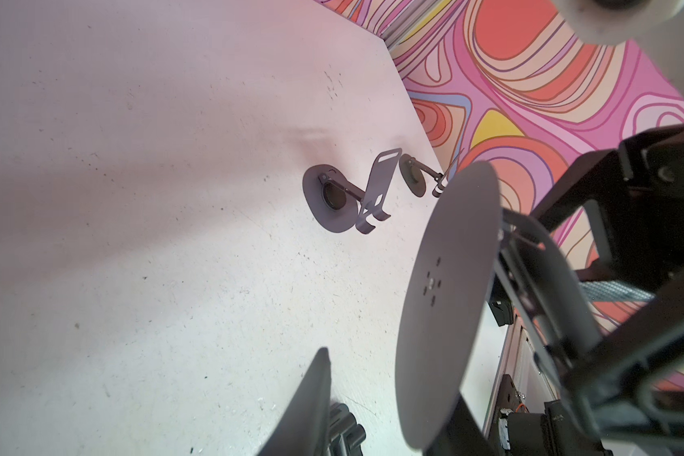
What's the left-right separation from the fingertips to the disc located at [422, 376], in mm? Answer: Estimate: 16 mm to the right.
